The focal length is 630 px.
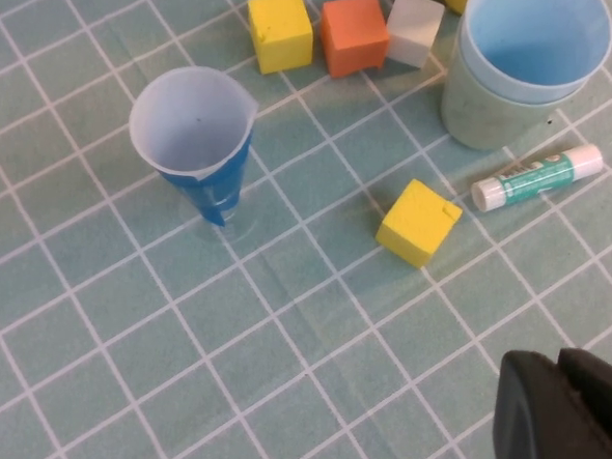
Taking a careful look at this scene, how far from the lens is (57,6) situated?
1.466ft

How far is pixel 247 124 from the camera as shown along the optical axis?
0.953 feet

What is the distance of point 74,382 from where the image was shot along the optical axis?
37.2 centimetres

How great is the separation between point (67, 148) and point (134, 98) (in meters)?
0.054

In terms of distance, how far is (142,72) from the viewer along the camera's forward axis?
43.3 cm

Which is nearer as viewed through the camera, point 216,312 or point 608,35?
point 608,35

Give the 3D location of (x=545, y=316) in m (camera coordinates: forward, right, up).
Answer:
(0.392, 0.148, -0.054)

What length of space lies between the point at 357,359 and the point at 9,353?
8.09 inches

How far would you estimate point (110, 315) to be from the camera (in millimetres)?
384

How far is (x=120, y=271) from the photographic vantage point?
15.43 inches

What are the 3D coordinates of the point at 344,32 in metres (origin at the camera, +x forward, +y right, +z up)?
(0.404, 0.025, 0.125)

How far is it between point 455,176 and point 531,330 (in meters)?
0.109

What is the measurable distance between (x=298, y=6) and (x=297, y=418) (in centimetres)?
25.7

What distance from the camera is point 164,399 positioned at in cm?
37.0

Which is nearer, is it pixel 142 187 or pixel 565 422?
pixel 565 422

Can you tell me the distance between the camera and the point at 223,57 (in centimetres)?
43.8

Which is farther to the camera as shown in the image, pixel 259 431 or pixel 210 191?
pixel 259 431
